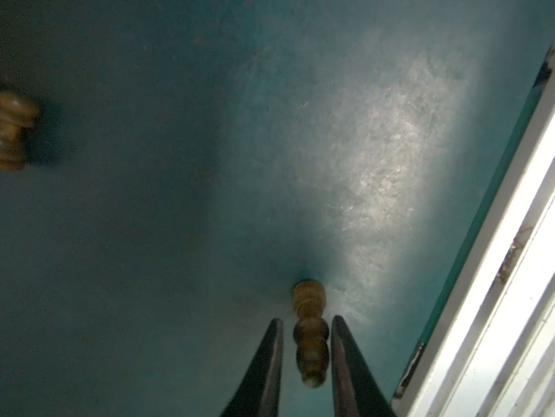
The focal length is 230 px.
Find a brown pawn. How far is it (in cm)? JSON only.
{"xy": [308, 296], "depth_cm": 10.6}
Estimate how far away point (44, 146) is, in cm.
9.5
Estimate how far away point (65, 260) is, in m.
0.106
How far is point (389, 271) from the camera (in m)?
0.116
